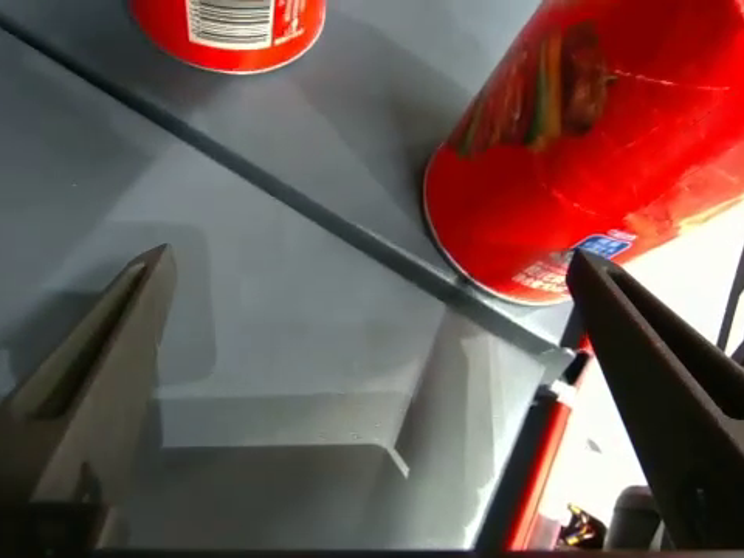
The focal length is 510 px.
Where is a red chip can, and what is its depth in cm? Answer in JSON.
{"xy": [230, 36], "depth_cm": 16.0}
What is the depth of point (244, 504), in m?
0.130
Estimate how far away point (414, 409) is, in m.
0.146
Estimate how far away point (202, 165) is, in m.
0.162
